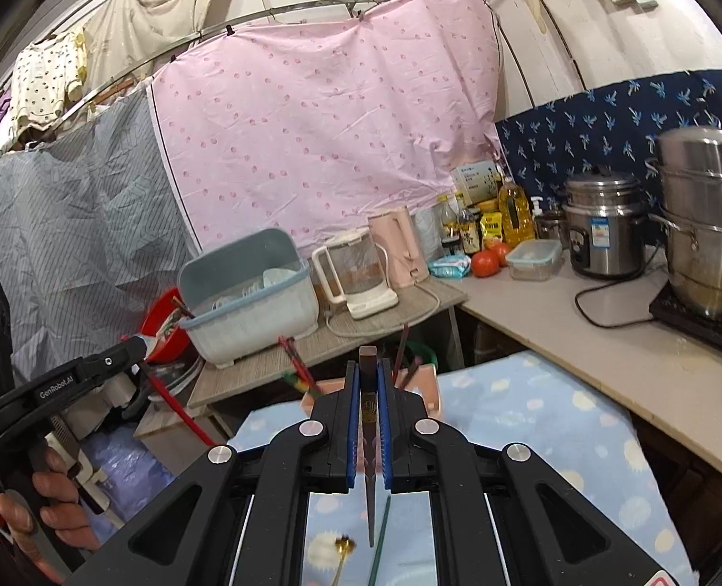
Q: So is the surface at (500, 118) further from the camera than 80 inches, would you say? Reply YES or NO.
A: NO.
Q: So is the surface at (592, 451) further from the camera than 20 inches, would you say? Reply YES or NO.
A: NO.
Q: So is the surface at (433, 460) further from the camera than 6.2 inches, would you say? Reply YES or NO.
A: NO.
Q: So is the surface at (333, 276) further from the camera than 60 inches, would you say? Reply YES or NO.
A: NO.
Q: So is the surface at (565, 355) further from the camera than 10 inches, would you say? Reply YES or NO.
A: YES.
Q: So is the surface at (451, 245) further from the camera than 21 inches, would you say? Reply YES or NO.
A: YES.
